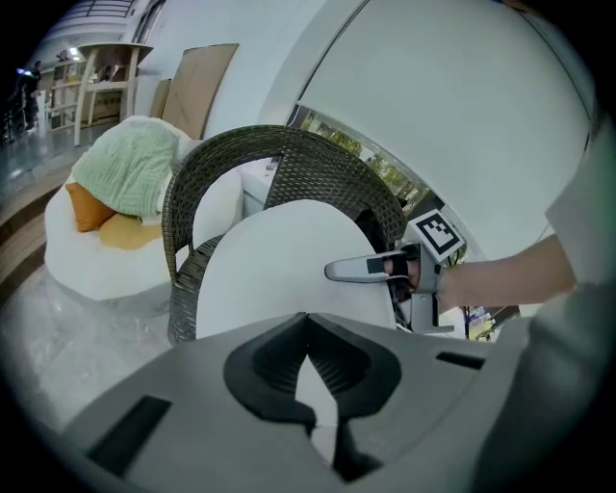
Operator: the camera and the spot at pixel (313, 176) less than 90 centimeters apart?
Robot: yes
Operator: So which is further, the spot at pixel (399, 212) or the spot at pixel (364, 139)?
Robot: the spot at pixel (364, 139)
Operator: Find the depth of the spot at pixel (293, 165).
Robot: 36.7 centimeters
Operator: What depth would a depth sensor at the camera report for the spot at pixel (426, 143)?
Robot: 47.3 centimeters
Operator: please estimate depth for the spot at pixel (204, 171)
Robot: 23.3 centimeters
